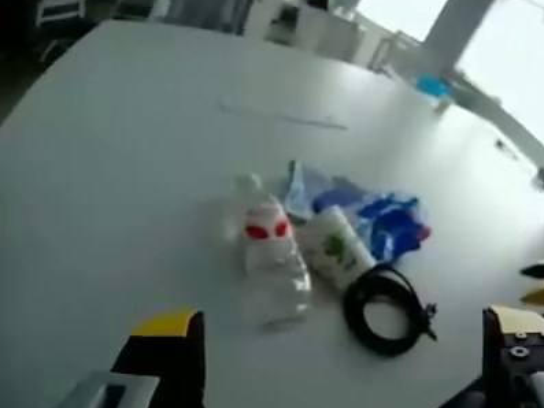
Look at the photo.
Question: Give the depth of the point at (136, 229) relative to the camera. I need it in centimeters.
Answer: 30.9

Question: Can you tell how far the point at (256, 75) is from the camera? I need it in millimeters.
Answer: 715

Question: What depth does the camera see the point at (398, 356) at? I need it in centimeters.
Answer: 27.4

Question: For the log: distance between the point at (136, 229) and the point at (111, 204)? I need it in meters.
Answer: 0.051

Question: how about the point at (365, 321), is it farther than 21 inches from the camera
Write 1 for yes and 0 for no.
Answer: 0

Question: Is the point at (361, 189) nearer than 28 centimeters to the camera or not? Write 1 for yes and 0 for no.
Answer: 0

